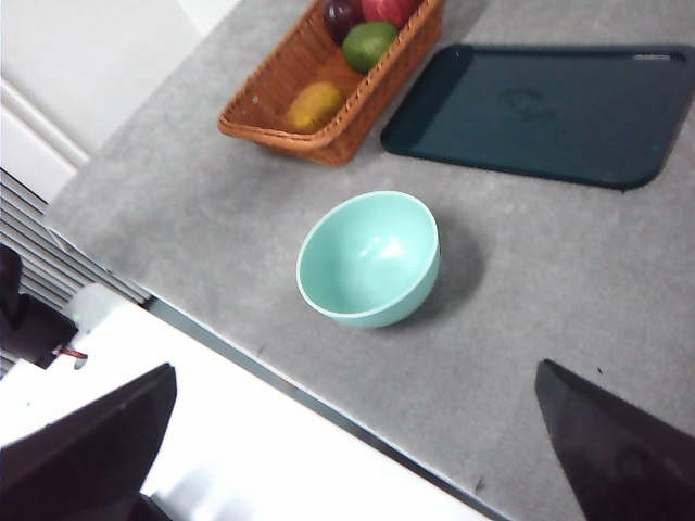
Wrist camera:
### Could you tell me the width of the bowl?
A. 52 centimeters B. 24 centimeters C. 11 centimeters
C

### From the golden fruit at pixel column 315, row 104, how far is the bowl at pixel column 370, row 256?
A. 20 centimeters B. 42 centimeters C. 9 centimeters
A

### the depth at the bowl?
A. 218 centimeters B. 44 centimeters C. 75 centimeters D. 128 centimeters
B

